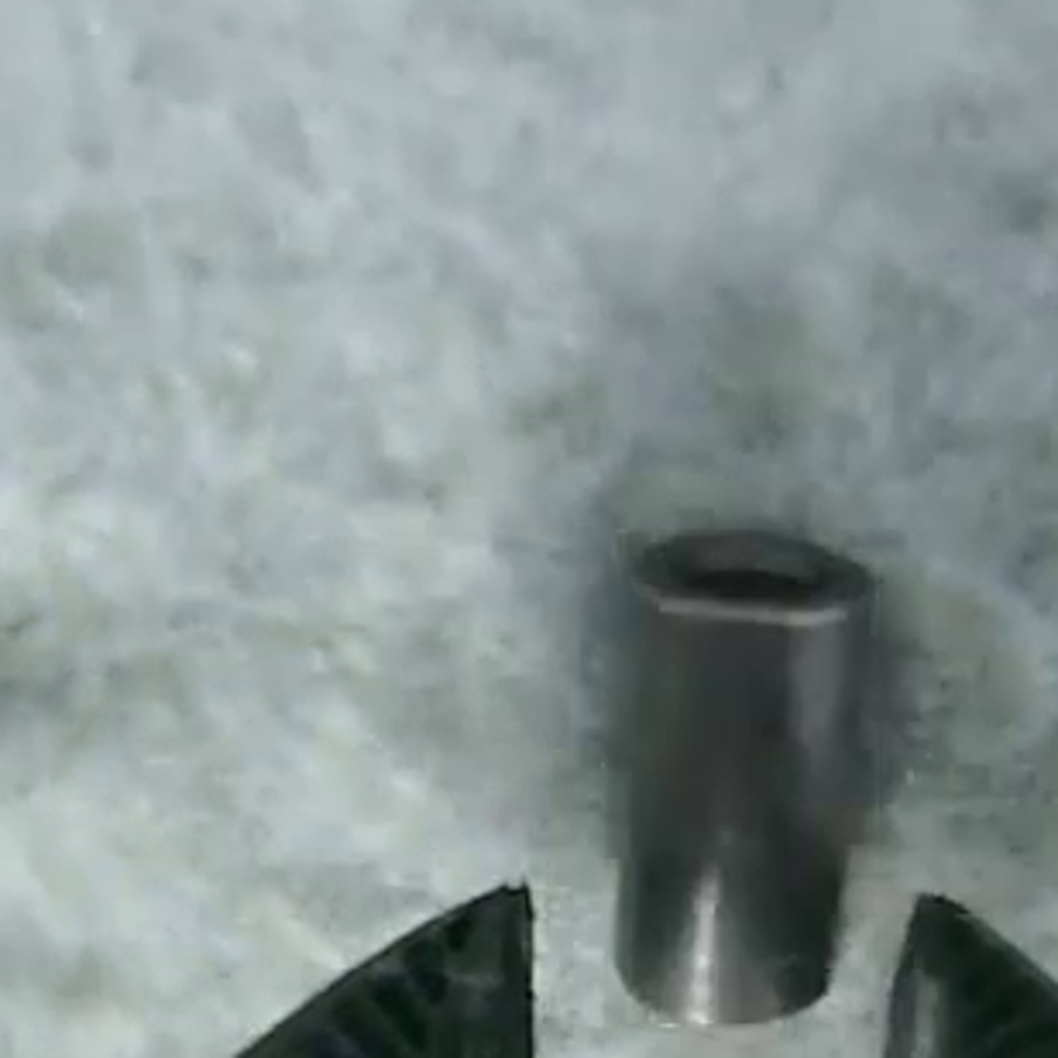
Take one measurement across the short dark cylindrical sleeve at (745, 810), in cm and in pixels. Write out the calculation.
True span ≈ 3.7 cm
Endpoints: (740, 1022), (753, 535)
Apparent span = √((753 − 740)² + (1022 − 535)²) = 487 px
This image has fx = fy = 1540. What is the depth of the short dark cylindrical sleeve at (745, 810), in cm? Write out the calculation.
Distance = focal length × true span ÷ apparent span = 1540 × 3.7 ÷ 487 = 11.7 cm
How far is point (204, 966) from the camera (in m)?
0.137
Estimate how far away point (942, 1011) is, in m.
0.115
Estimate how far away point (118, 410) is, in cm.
11.8
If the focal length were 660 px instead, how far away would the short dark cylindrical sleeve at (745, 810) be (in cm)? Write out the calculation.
Distance = focal length × true span ÷ apparent span = 660 × 3.7 ÷ 487 = 5.0 cm
